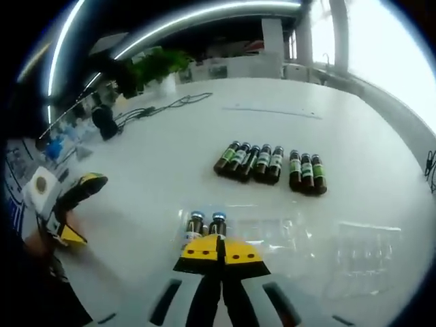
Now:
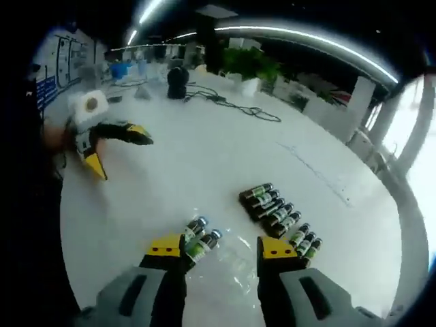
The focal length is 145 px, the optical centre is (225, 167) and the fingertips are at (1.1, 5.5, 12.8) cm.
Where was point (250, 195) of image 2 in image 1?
[224, 162]
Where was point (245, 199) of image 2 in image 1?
[222, 168]
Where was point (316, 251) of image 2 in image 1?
[321, 166]
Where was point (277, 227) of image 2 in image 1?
[270, 170]
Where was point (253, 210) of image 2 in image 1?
[235, 172]
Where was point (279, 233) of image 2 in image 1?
[276, 173]
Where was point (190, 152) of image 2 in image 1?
[148, 167]
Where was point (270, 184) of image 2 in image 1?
[236, 142]
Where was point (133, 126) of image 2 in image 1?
[84, 177]
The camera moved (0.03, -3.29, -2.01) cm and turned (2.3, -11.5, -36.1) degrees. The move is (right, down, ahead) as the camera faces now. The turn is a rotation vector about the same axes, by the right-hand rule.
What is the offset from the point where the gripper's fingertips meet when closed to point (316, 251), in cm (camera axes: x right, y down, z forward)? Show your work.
Match in image 1: (321, 166)
Lens distortion: too large to triangulate
Estimated depth ≈ 16.5 cm
Right of the camera ≈ 14.1 cm
Down from the camera ≈ 13.2 cm
Offset = (right, down, depth) − fingertips = (14.1, 13.2, 16.5) − (1.1, 5.5, 12.8) = (13.0, 7.7, 3.7) cm
Between the fingers? no
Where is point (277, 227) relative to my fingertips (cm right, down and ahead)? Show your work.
Match in image 1: (270, 170)
Lens distortion: too large to triangulate
Estimated depth ≈ 19.1 cm
Right of the camera ≈ 7.7 cm
Down from the camera ≈ 8.9 cm
Offset = (right, down, depth) − fingertips = (7.7, 8.9, 19.1) − (1.1, 5.5, 12.8) = (6.6, 3.4, 6.3) cm
Between the fingers? no
